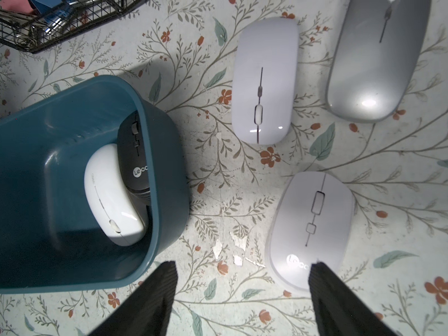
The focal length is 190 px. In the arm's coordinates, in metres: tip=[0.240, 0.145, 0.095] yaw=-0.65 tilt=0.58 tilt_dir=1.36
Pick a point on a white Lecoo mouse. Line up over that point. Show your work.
White Lecoo mouse: pixel (309, 227)
Spot straight below the gripper: (268, 233)
Error right in the picture ≈ 0.033 m
Error up in the picture ≈ 0.009 m
Picture right, in the arm's axes = (cos(yaw), sin(yaw)) = (cos(-0.65), sin(-0.65)) = (0.796, -0.605)
Picture up, in the arm's axes = (-sin(yaw), cos(yaw)) = (0.605, 0.796)
Move = error right × picture right + error up × picture up = 0.033 × (0.796, -0.605) + 0.009 × (0.605, 0.796) = (0.032, -0.013) m
New position = tip + move = (0.240, 0.145) + (0.032, -0.013) = (0.272, 0.132) m
Length of the move = √(0.032² + (-0.013)²) = 0.035 m
Lined up already (within 0.02 m)? 0.035 ≥ 0.02, so no
